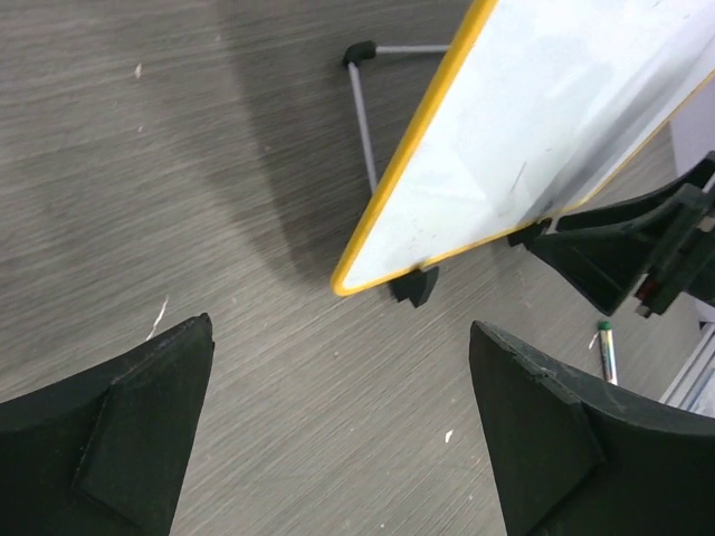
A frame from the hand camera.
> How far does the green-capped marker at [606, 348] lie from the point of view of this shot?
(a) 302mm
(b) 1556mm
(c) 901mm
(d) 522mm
(d) 522mm
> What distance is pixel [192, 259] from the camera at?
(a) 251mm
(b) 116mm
(a) 251mm
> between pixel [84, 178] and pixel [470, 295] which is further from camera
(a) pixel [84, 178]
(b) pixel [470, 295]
(b) pixel [470, 295]
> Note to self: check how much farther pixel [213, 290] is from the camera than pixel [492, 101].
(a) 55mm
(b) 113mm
(a) 55mm
